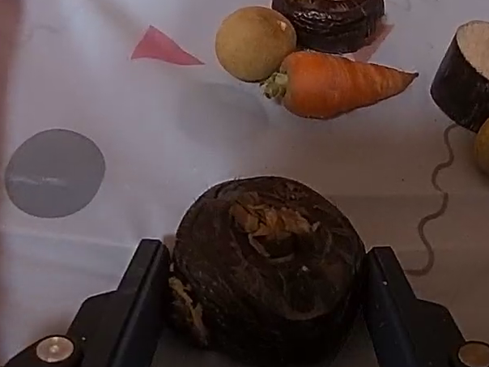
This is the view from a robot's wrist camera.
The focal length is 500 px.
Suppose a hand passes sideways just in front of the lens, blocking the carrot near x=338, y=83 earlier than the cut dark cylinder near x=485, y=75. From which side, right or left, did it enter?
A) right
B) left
B
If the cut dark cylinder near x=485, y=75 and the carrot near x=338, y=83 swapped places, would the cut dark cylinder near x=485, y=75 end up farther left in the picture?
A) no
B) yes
B
